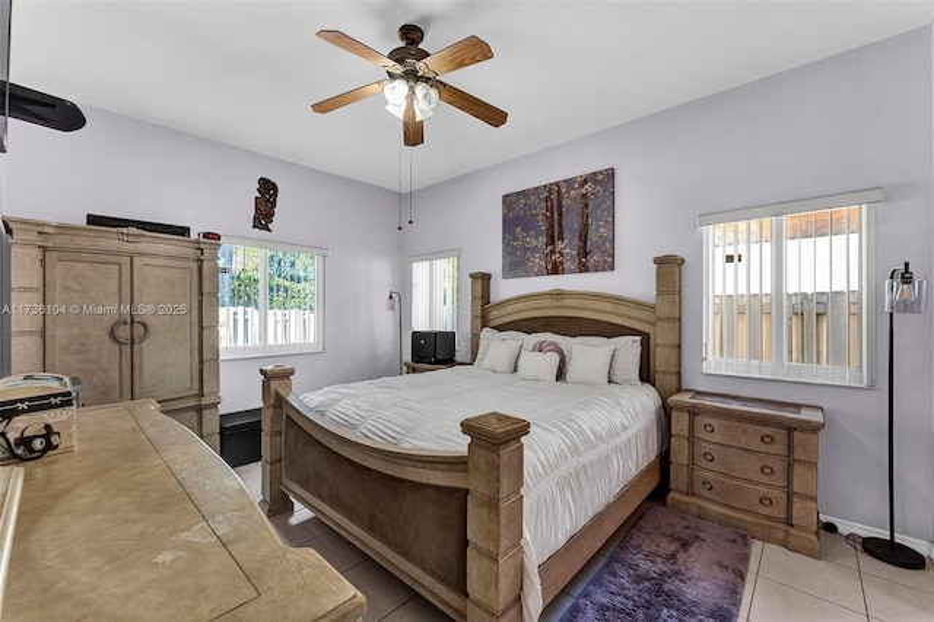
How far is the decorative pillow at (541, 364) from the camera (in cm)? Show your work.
Edge pixels: (517, 366), (559, 366)
Actual size ≈ 32.7 cm
Apparent size = 559 − 517 = 42 px
Focal length ≈ 400 px
Depth = focal length × actual size / apparent size = 400 × 32.7 / 42 = 311.4 cm
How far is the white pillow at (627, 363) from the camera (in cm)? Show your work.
Edge pixels: (626, 335), (624, 385)
Actual size ≈ 37.3 cm
Apparent size = √((626 − 624)² + (385 − 335)²) = 50 px
Depth = focal length × actual size / apparent size = 400 × 37.3 / 50 = 298.4 cm
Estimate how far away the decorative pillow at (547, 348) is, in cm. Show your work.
Edge pixels: (536, 341), (563, 375)
Actual size ≈ 35.9 cm
Apparent size = √((563 − 536)² + (375 − 341)²) = 43 px
Depth = focal length × actual size / apparent size = 400 × 35.9 / 43 = 334.0 cm
